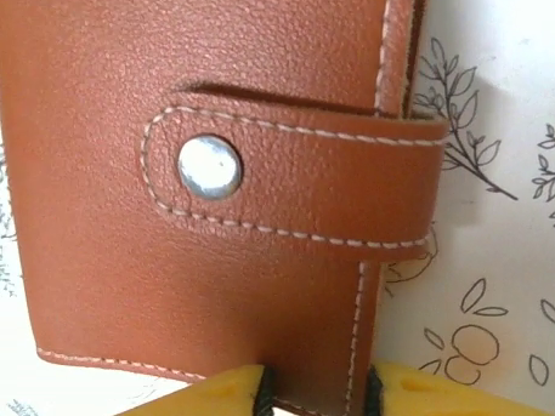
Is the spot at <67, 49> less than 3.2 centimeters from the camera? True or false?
False
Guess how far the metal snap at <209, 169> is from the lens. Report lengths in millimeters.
Approx. 75 millimeters
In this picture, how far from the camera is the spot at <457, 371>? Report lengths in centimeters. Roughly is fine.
Approx. 9 centimeters
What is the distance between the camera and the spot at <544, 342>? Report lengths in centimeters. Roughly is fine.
Approx. 8 centimeters
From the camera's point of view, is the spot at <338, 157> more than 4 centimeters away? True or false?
True
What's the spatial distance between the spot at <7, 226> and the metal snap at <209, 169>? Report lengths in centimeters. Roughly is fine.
Approx. 7 centimeters
